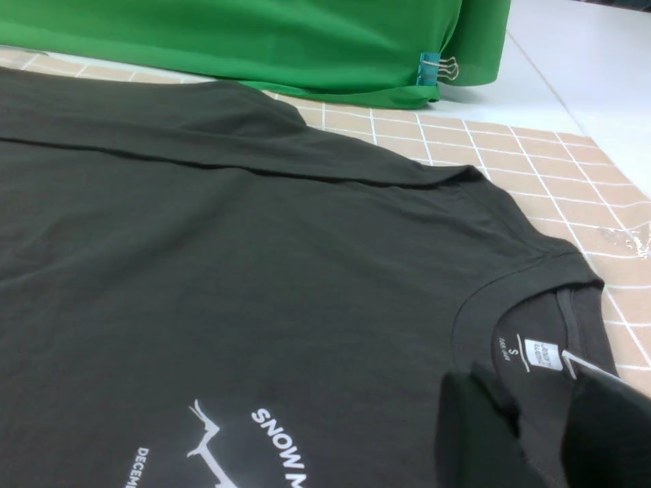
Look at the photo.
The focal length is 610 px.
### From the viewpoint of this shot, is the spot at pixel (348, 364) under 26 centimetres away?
No

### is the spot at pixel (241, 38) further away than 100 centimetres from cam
No

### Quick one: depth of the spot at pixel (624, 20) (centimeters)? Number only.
115.5

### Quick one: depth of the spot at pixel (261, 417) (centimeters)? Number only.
29.5

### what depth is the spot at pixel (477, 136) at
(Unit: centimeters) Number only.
61.2

